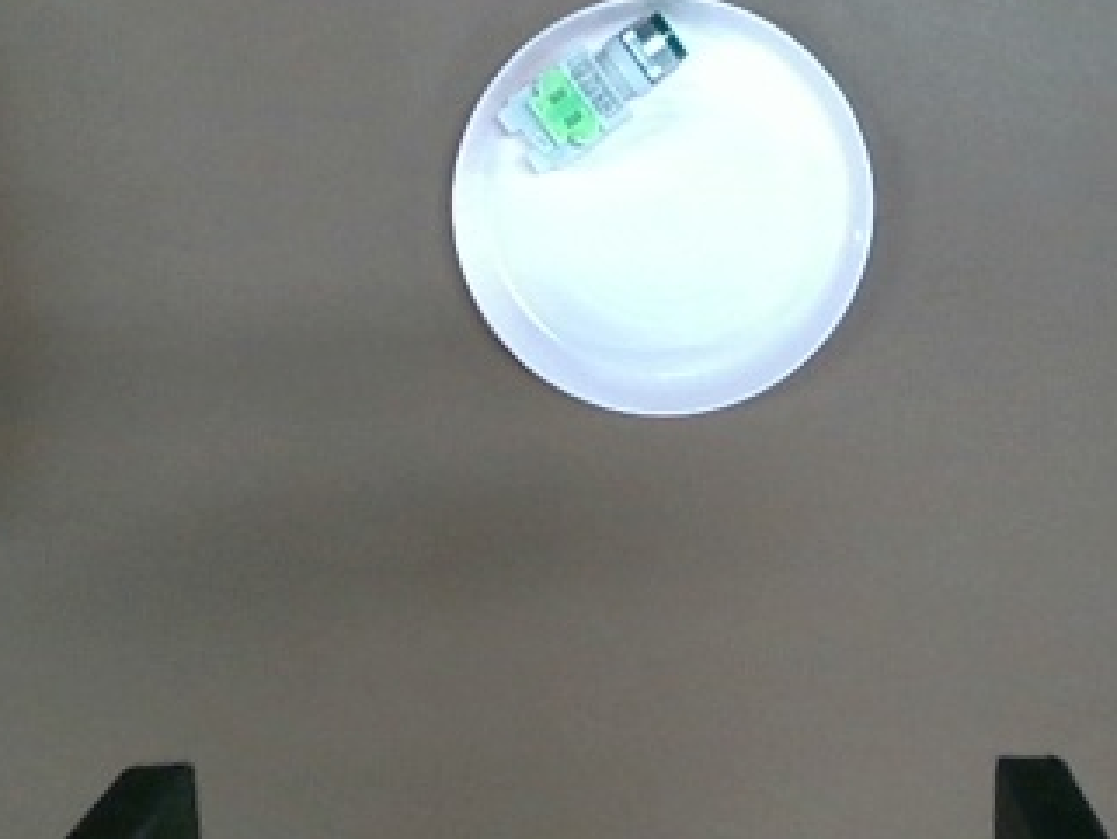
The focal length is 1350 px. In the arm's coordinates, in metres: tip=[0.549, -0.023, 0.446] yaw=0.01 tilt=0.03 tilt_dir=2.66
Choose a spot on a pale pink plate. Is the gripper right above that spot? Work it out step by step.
Pale pink plate: pixel (701, 287)
Where the gripper would land: (678, 321)
Gap right in the picture ≈ 0.010 m
Gap up in the picture ≈ 0.016 m
Picture right, in the arm's axes = (cos(yaw), sin(yaw)) = (cos(0.01), sin(0.01)) = (1.000, 0.010)
Picture up, in the arm's axes = (-sin(yaw), cos(yaw)) = (-0.010, 1.000)
Move = gap right × picture right + gap up × picture up = 0.010 × (1.000, 0.010) + 0.016 × (-0.010, 1.000) = (0.010, 0.016) m
Goal = tip + move = (0.549, -0.023) + (0.010, 0.016) = (0.559, -0.007) m
Distance to move = √(0.010² + 0.016²) = 0.019 m
Lined up (within 0.02 m)? 0.019 < 0.02, so yes
